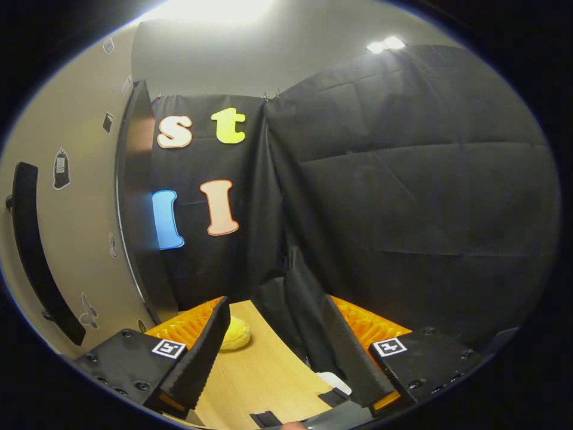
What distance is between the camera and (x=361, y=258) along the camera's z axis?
617 mm

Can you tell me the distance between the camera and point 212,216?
2.762ft

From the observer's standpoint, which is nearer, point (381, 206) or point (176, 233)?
point (381, 206)

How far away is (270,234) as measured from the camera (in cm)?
91.9

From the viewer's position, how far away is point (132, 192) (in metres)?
0.322

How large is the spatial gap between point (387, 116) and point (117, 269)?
0.850m

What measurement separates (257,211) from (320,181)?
0.375 meters

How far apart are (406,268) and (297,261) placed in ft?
1.724

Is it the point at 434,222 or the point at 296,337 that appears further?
the point at 296,337

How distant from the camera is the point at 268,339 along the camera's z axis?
50.5cm

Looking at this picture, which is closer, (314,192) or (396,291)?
(396,291)

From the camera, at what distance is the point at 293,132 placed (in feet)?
2.683

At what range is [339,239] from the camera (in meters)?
0.687

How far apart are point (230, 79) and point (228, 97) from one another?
0.681 feet

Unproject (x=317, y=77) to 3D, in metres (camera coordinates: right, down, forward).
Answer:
(0.159, -0.745, 0.675)

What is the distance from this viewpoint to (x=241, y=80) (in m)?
0.925

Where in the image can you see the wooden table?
[256,376]

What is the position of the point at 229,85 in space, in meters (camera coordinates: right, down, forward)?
(-0.345, -0.938, 0.900)
